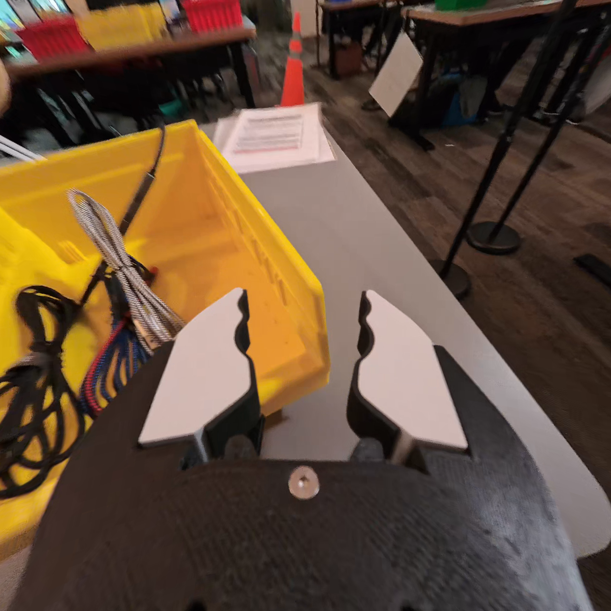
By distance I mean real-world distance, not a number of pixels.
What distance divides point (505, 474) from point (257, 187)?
407 millimetres

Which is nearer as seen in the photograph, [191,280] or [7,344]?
[7,344]

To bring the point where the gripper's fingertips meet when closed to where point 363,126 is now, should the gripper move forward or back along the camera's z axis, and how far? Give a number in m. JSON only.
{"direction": "forward", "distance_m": 2.229}

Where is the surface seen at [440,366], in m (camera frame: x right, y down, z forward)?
(0.044, 0.020, 0.083)

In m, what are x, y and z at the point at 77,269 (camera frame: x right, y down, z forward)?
(-0.264, -0.042, 0.297)

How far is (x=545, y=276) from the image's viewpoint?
1.14m

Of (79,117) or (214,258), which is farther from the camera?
(79,117)

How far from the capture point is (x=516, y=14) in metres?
1.36

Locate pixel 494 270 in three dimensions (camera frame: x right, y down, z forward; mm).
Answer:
(875, -163, 1187)

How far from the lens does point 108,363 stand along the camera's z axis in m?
0.19

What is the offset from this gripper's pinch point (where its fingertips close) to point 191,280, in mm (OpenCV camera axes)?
(-119, -19, 122)

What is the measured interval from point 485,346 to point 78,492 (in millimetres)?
237

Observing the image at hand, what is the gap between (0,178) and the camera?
0.23 m

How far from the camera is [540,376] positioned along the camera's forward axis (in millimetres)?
884

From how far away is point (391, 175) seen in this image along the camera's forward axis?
178.6 cm

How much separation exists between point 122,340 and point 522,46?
3250 mm

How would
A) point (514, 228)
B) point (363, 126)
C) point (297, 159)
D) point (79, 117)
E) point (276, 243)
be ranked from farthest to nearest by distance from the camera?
point (363, 126)
point (79, 117)
point (514, 228)
point (297, 159)
point (276, 243)

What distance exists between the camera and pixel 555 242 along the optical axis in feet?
4.15

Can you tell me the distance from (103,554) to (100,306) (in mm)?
279

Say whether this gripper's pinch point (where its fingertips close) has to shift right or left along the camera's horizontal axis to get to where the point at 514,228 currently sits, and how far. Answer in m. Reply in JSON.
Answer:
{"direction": "right", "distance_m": 1.104}

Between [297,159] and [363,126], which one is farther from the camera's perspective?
[363,126]

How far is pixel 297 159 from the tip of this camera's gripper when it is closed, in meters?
0.37

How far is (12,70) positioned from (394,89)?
232.0 centimetres

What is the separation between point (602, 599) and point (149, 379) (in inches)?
43.33

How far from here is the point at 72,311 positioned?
232 mm

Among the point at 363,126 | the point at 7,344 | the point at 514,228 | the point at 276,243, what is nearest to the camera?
the point at 276,243

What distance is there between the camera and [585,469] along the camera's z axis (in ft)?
0.49
